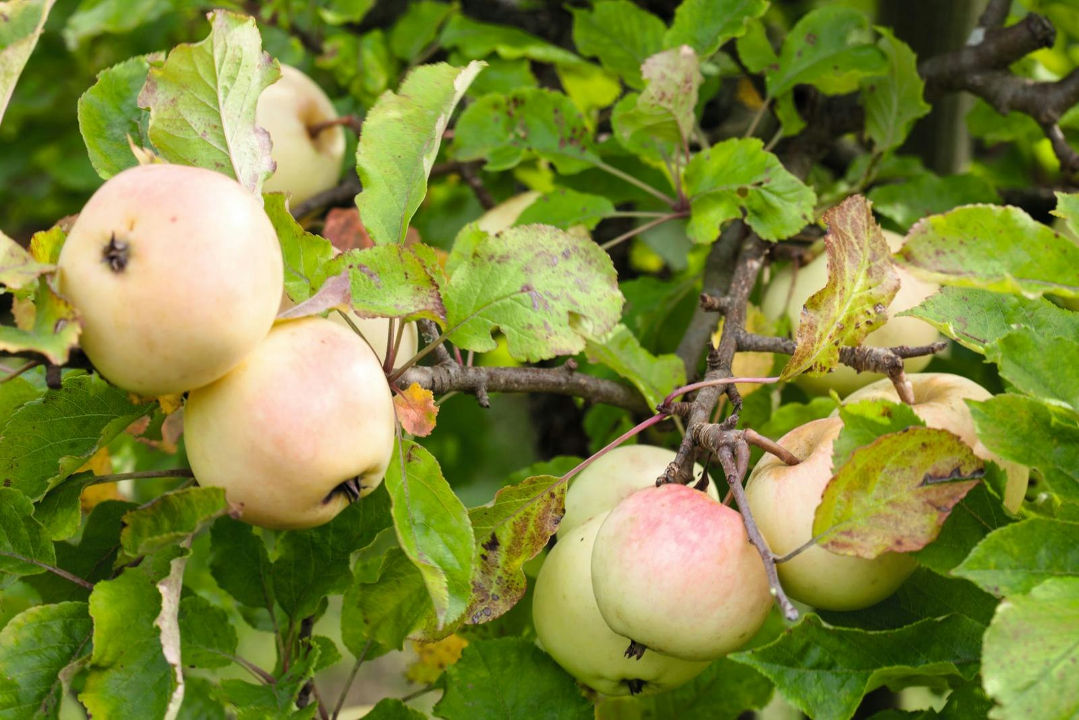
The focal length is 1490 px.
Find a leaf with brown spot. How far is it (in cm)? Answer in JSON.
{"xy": [845, 291], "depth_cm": 48.5}
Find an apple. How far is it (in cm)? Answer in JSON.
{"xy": [172, 277], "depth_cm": 40.6}
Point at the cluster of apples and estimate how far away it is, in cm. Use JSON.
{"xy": [709, 550], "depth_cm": 46.1}
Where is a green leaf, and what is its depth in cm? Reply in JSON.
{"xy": [431, 527], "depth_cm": 46.7}
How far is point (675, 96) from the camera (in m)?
0.634
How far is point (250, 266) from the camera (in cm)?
41.8
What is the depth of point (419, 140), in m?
0.511
